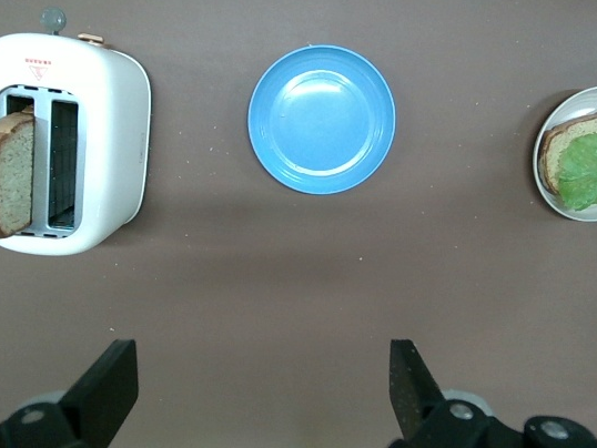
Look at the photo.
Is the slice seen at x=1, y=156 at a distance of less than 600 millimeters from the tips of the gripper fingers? Yes.
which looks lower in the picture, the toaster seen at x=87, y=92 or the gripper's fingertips The gripper's fingertips.
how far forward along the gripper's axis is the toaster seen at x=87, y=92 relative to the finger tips 10.3 inches.
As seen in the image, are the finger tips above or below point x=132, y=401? Above.
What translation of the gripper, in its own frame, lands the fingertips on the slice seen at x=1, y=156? Left by 9.4 inches, up by 2.8 inches, forward by 8.1 inches.
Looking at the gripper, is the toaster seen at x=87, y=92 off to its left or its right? Left.
